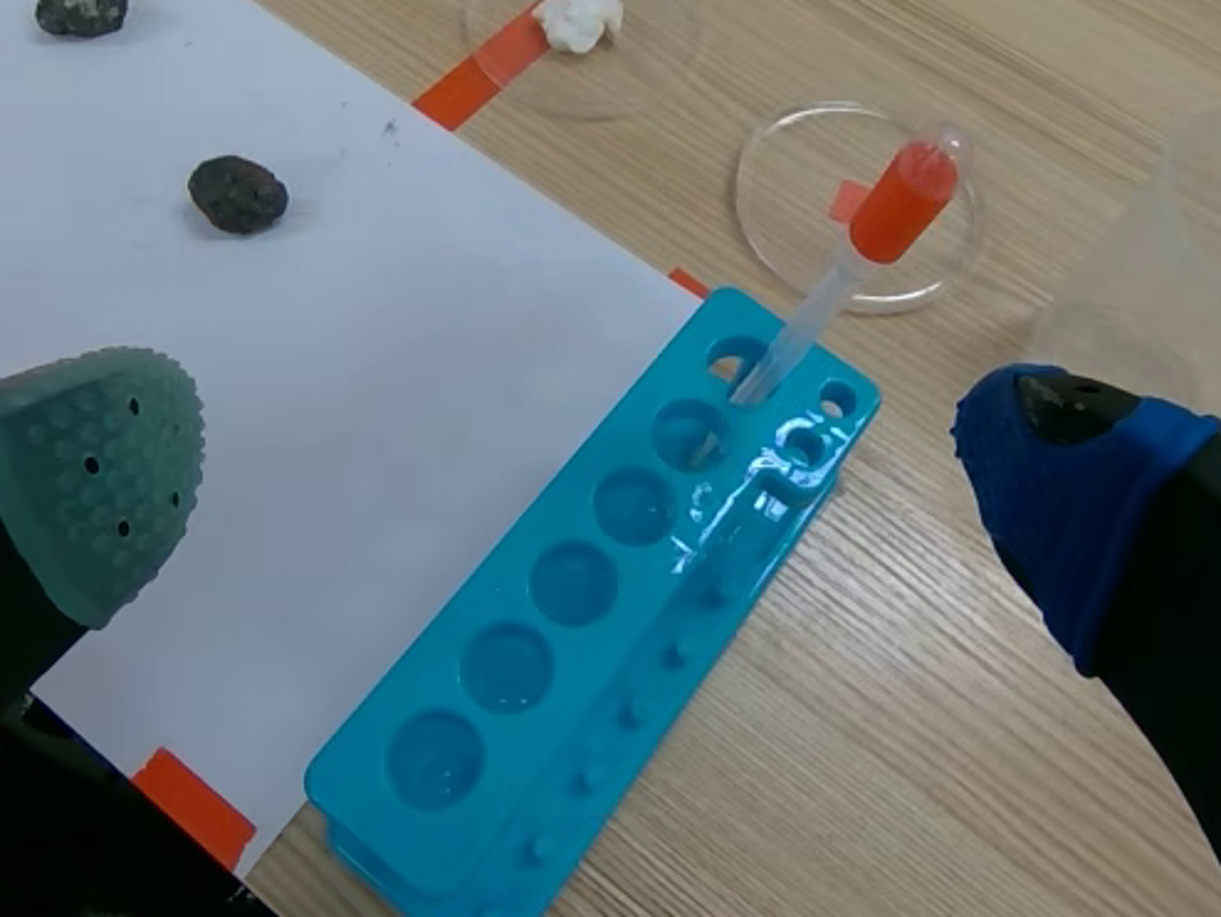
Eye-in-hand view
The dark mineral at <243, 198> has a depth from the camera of 0.305 metres.
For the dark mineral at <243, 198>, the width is 0.027 metres.
